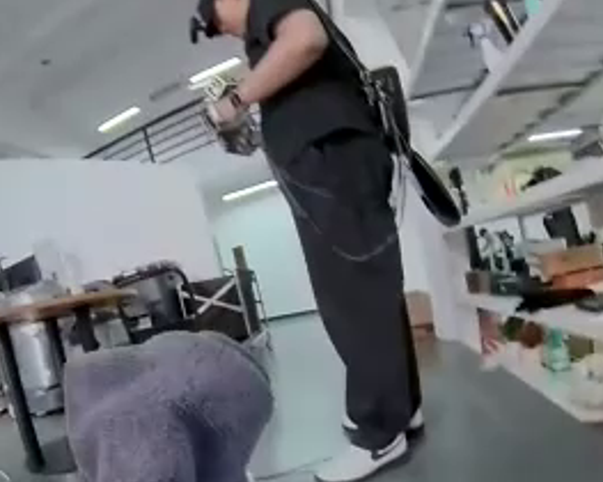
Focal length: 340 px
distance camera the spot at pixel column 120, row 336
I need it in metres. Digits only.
1.881
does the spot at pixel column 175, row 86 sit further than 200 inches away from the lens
yes
